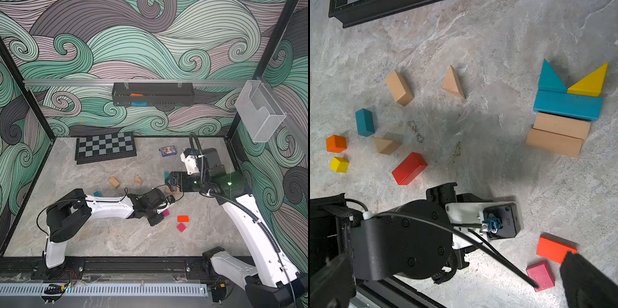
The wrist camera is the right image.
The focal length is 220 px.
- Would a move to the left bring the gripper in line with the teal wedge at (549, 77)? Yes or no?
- No
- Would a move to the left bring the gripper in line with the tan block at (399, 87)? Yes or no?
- Yes
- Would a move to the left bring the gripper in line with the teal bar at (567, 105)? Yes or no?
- No
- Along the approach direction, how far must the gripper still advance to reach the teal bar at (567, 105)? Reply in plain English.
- In the pointing direction, the distance still to close between the jaws and the teal bar at (567, 105) is 26.2 centimetres.
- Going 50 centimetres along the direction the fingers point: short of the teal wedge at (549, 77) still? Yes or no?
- No
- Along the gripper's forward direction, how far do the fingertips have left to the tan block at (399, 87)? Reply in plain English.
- Depth-wise, along the approach, the tan block at (399, 87) lies in front of the fingers by 38.5 centimetres.
